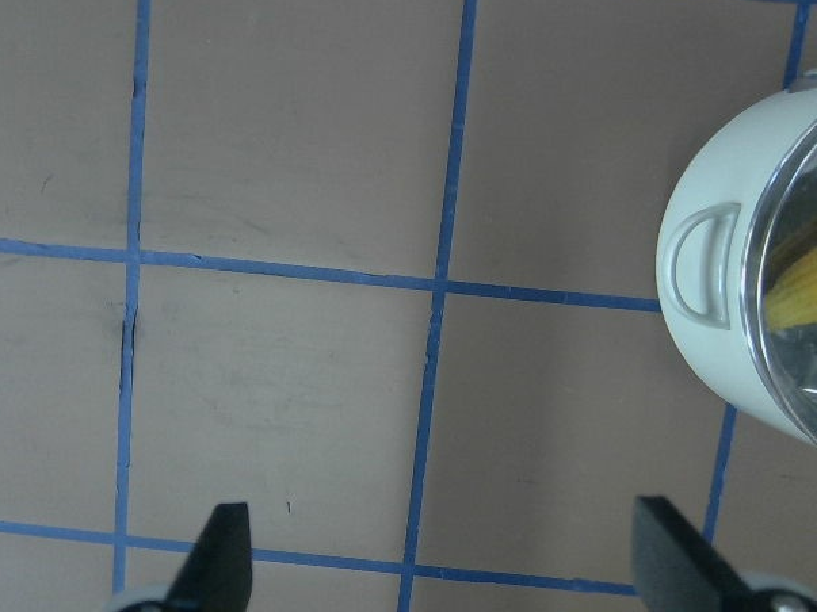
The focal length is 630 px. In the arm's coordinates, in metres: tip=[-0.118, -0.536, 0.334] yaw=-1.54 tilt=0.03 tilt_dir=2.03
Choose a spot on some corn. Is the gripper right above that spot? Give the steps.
Corn: pixel (791, 299)
Going straight down, the gripper lands at: (413, 312)
Offset right in the picture ≈ 0.250 m
Offset up in the picture ≈ 0.017 m
Picture right, in the arm's axes = (cos(yaw), sin(yaw)) = (cos(-1.54), sin(-1.54)) = (0.031, -1.000)
Picture up, in the arm's axes = (-sin(yaw), cos(yaw)) = (1.000, 0.031)
Move = offset right × picture right + offset up × picture up = 0.250 × (0.031, -1.000) + 0.017 × (1.000, 0.031) = (0.025, -0.249) m
Target = tip + move = (-0.118, -0.536) + (0.025, -0.249) = (-0.093, -0.785) m
Length of the move = √(0.025² + (-0.249)²) = 0.250 m
Lined up (within 0.02 m)? 0.250 ≥ 0.02, so no
